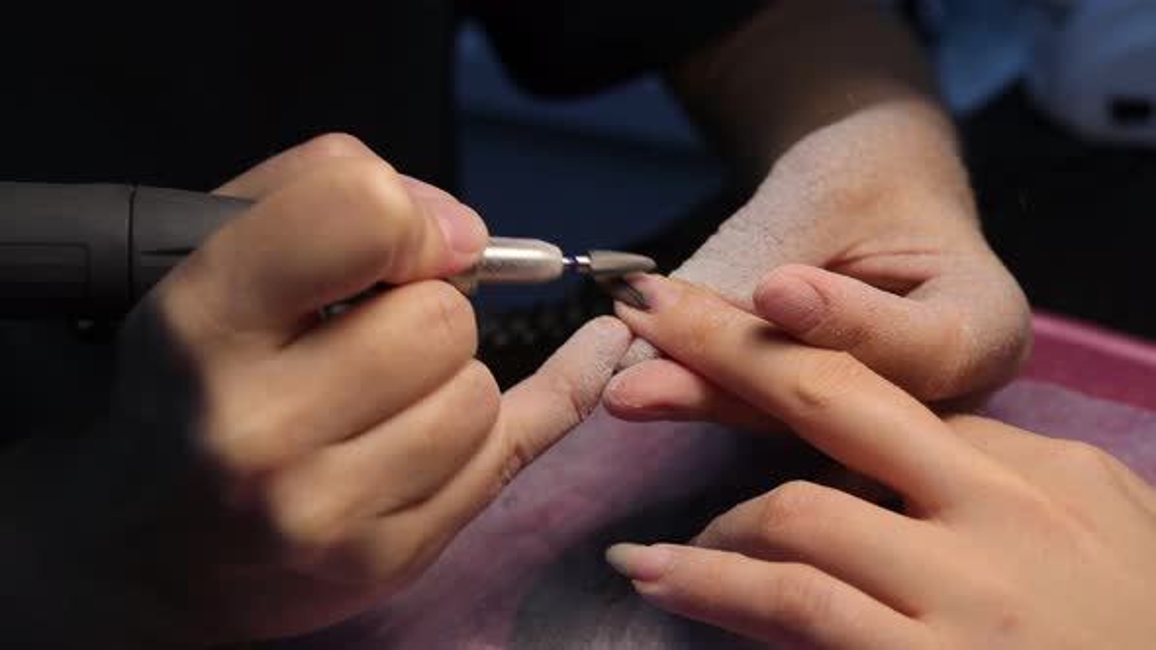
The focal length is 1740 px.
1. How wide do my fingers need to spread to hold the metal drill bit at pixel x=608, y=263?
I'd say 0.5 centimeters.
